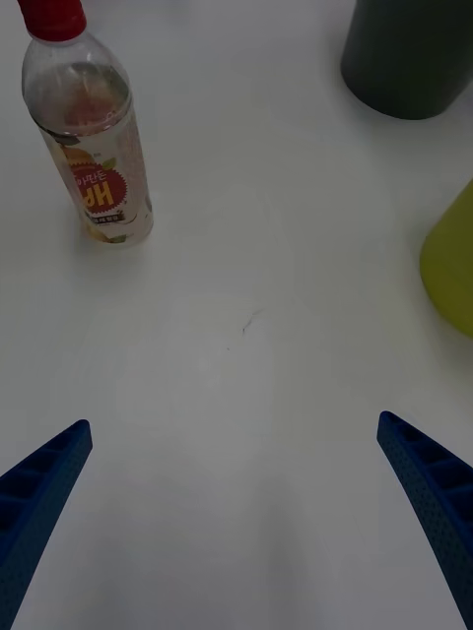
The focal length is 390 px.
Between the point at (x=423, y=90) and the point at (x=295, y=365), the one closer to the camera is the point at (x=295, y=365).
The image puts the point at (x=187, y=388) at a depth of 0.322 meters.
The depth of the point at (x=345, y=150) is 0.443 meters.
The camera sees the point at (x=272, y=452) at a depth of 0.314 meters.
The camera sees the point at (x=415, y=156) at a depth of 0.453 meters.
From where the picture was taken, the point at (x=381, y=544) is about 0.302 meters away.
